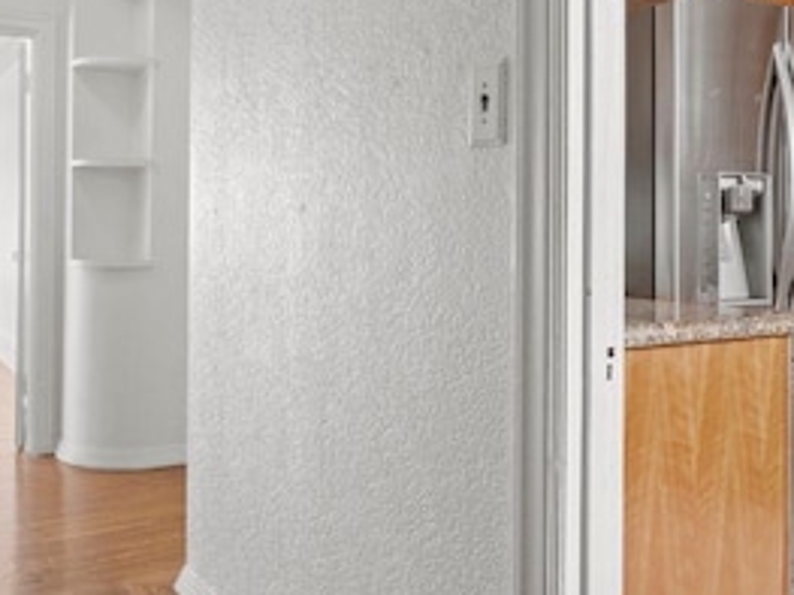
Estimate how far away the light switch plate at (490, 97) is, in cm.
149.1
